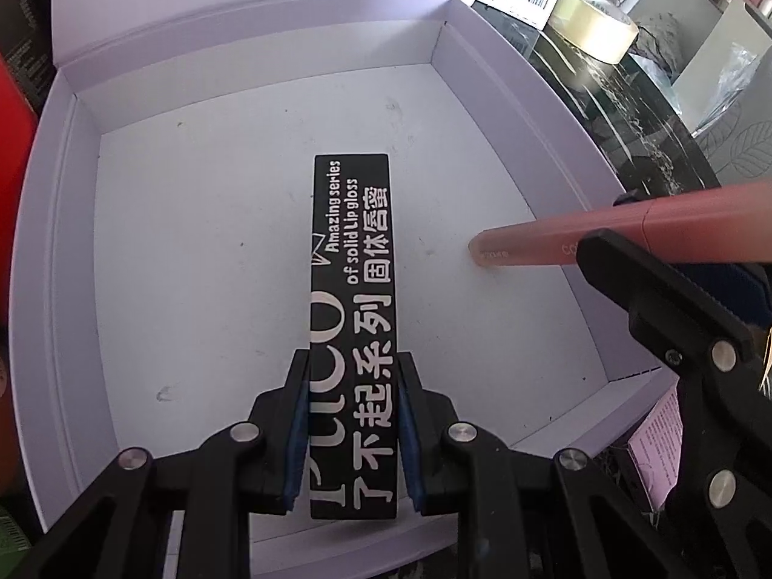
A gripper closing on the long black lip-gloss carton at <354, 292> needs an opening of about 25 mm.
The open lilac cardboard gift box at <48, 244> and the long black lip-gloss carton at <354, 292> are 116 mm apart.
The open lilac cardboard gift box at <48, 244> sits 106 mm from the camera.
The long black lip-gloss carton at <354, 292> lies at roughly 108 mm from the camera.
